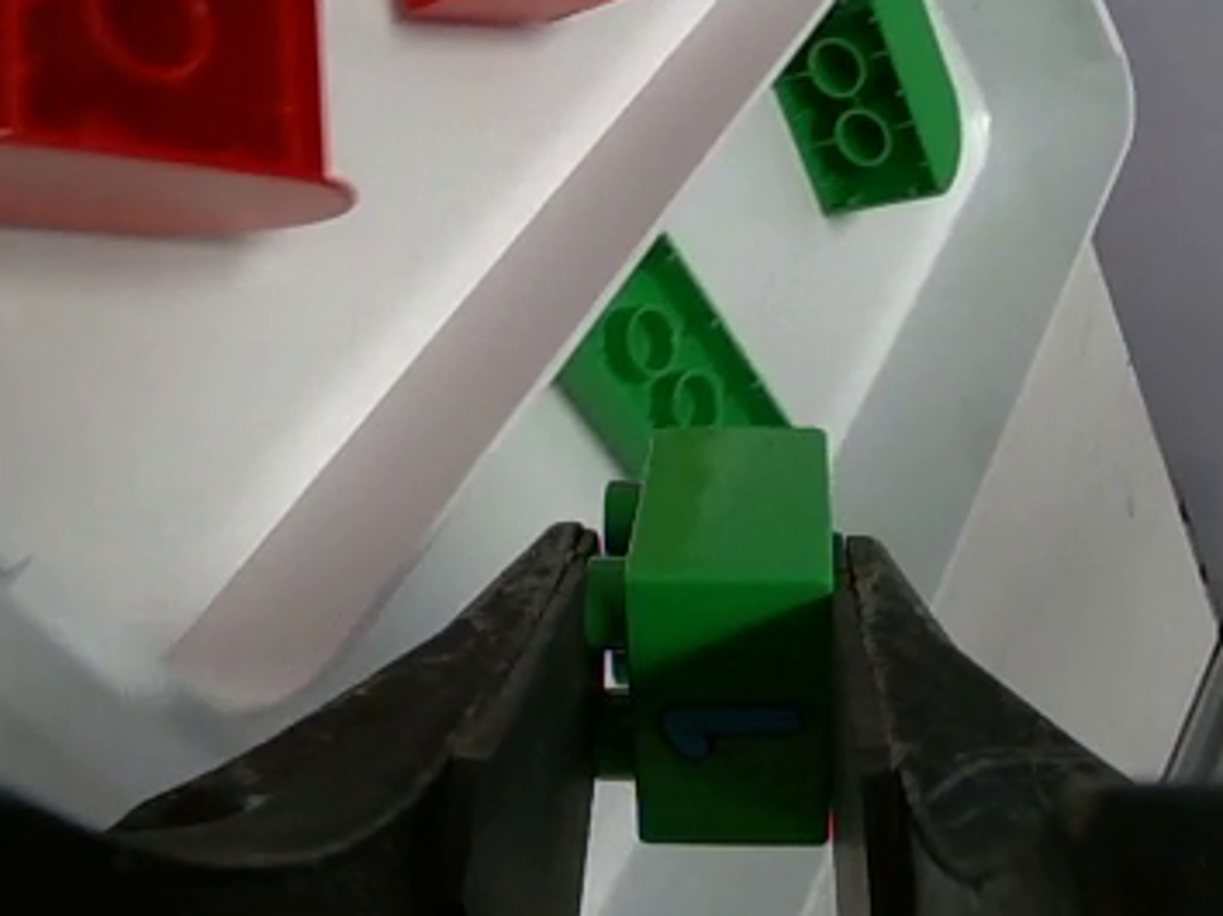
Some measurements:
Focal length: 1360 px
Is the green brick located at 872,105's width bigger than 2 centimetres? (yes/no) yes
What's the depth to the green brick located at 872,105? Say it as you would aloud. twenty-nine centimetres
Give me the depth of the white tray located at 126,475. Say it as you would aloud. eighteen centimetres
